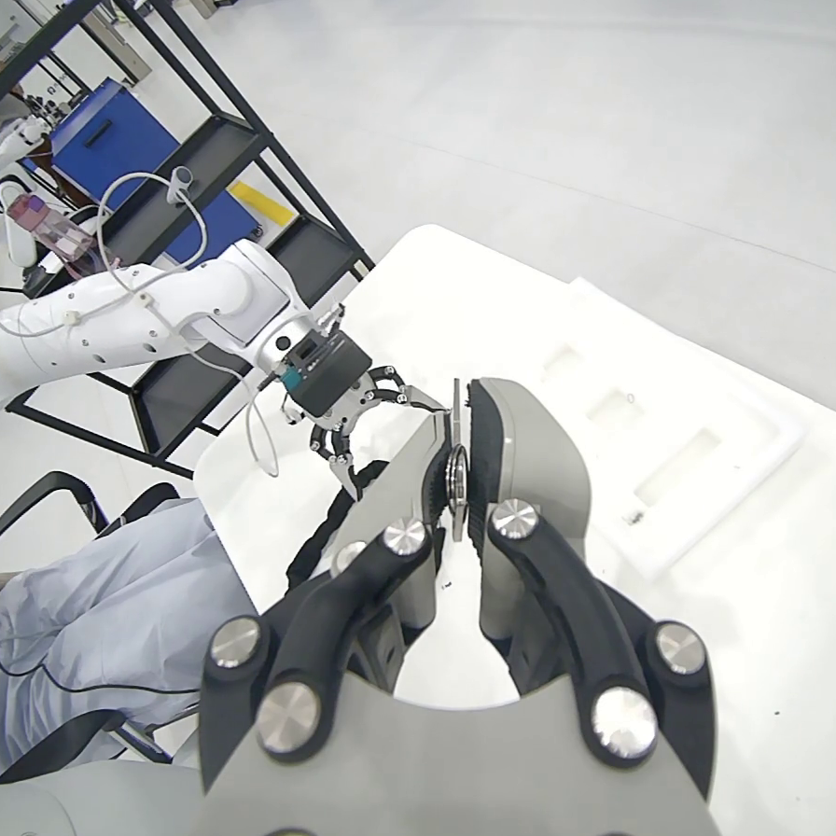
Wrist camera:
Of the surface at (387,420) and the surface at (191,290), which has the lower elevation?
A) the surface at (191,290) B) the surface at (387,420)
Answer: B
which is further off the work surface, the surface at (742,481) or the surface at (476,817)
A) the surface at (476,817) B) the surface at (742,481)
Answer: A
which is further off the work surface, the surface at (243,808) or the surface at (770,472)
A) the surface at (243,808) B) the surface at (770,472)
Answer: A
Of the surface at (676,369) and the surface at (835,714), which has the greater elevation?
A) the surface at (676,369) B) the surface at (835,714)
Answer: A
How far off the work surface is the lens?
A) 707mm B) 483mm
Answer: B
